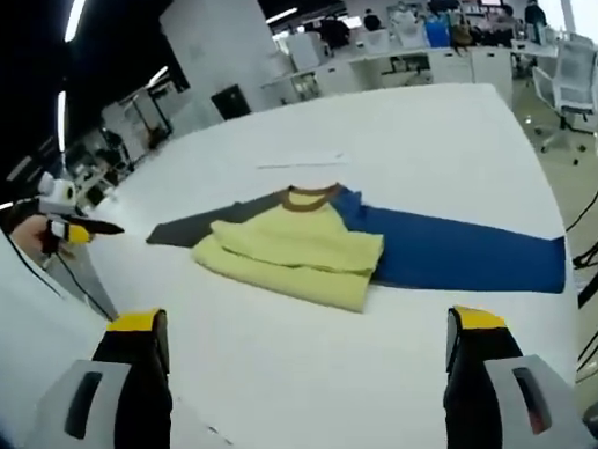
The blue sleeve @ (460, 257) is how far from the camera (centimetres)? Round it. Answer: 28 centimetres
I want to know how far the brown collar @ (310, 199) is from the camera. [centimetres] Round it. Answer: 49 centimetres
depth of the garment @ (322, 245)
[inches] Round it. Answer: 15 inches
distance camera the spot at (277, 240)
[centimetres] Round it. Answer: 44 centimetres
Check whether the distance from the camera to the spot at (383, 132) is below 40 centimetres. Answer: nope
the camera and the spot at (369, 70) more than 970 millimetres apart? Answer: yep
